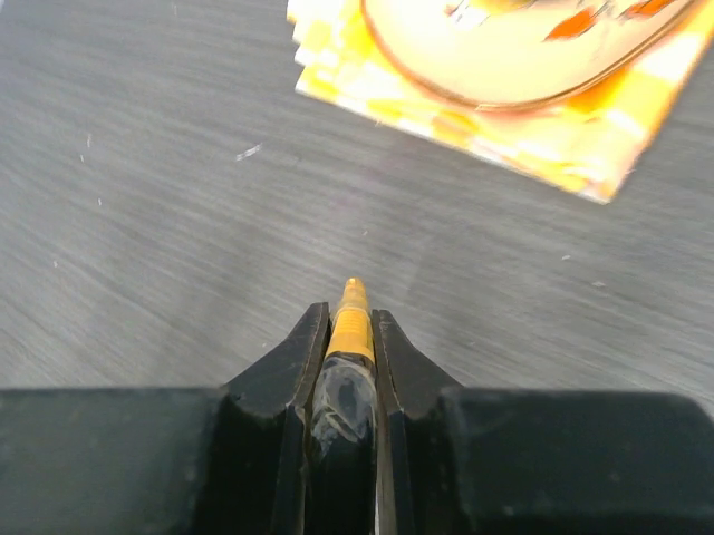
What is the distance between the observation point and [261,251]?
315mm

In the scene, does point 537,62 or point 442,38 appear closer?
point 537,62

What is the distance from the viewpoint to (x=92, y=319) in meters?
0.368

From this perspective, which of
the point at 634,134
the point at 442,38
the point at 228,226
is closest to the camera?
the point at 634,134

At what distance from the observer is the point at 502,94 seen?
9.52 inches

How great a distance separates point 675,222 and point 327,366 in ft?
0.720

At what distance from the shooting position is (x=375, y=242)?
28.3 centimetres

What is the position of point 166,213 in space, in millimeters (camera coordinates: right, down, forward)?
(-157, -44, 355)

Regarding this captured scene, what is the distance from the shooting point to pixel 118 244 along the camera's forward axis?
369mm

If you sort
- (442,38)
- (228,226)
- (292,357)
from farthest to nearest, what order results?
1. (228,226)
2. (442,38)
3. (292,357)

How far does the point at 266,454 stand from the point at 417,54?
0.266 m

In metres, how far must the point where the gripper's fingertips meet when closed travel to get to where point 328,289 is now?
0.142

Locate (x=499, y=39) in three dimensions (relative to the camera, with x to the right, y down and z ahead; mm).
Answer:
(82, -134, 254)

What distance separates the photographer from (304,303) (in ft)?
0.969

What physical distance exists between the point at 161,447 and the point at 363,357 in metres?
0.064

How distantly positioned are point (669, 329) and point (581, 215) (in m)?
0.072

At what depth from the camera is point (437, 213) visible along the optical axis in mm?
270

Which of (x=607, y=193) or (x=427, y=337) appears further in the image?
(x=427, y=337)

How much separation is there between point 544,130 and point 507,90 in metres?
0.031

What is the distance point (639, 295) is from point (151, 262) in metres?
0.340

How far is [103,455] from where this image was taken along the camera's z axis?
31 millimetres

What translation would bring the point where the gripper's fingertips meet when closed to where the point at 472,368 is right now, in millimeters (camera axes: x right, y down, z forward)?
(68, 40, 99)

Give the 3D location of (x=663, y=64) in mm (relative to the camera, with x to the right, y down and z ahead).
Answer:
(152, -101, 216)

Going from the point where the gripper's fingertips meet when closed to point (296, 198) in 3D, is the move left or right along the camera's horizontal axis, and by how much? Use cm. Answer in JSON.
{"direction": "left", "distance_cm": 4.2}

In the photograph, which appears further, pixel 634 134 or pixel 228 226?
pixel 228 226

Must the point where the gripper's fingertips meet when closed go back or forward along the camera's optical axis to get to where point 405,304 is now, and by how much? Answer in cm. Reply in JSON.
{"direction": "forward", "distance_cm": 12.0}

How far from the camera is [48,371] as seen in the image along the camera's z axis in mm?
378
